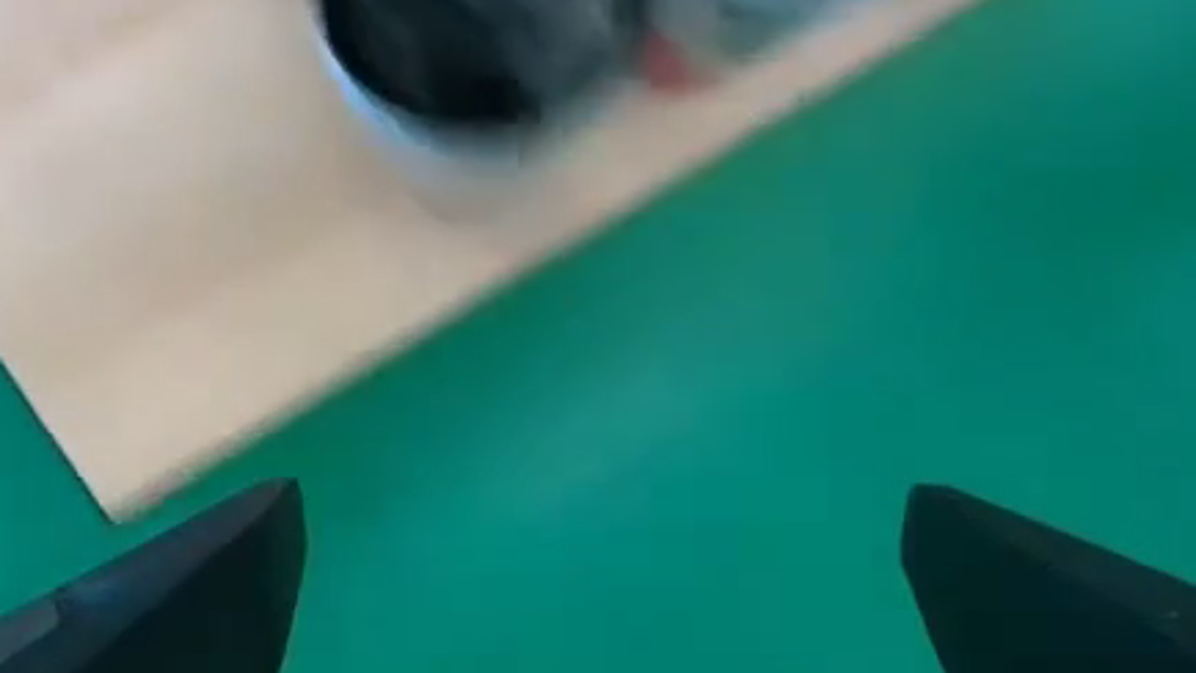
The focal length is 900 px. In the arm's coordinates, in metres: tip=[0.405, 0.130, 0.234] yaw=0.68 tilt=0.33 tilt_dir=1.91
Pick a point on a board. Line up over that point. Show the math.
Board: at (50, 164)
Where the gripper would land: (486, 389)
Error right in the picture ≈ -0.141 m
Error up in the picture ≈ 0.077 m
Picture right, in the arm's axes = (cos(yaw), sin(yaw)) = (cos(0.68), sin(0.68)) = (0.778, 0.629)
Picture up, in the arm's axes = (-sin(yaw), cos(yaw)) = (-0.629, 0.778)
Move = error right * picture right + error up * picture up = -0.141 * (0.778, 0.629) + 0.077 * (-0.629, 0.778) = (-0.158, -0.029) m
Target = tip + move = (0.405, 0.130) + (-0.158, -0.029) = (0.247, 0.101) m
Distance to move = sqrt((-0.158)^2 + (-0.029)^2) = 0.161 m
Lined up already (within 0.02 m)? 0.161 >= 0.02, so no
